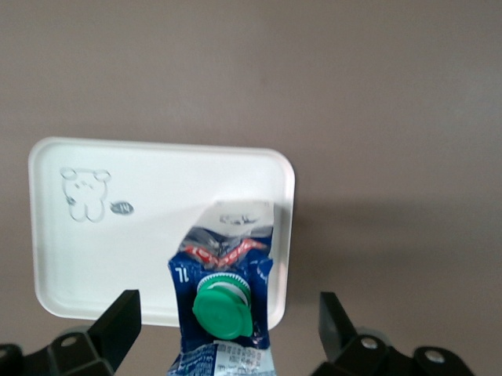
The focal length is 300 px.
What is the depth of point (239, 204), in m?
0.355
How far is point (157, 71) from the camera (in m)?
0.347
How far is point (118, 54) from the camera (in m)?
0.346
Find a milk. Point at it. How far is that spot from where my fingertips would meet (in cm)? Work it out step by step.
Where the fingertips would meet: pixel (232, 299), depth ≈ 16.4 cm
Milk: pixel (223, 294), depth ≈ 16.6 cm
Ahead = object depth - fingertip depth = 16.6 - 16.4 = 0.2 cm
Right of the fingertips ≈ -0.5 cm
Down from the fingertips ≈ -0.2 cm
Total distance = √(ahead² + right² + down²) = √(0.2² + (-0.5)² + (-0.2)²) = 0.6 cm
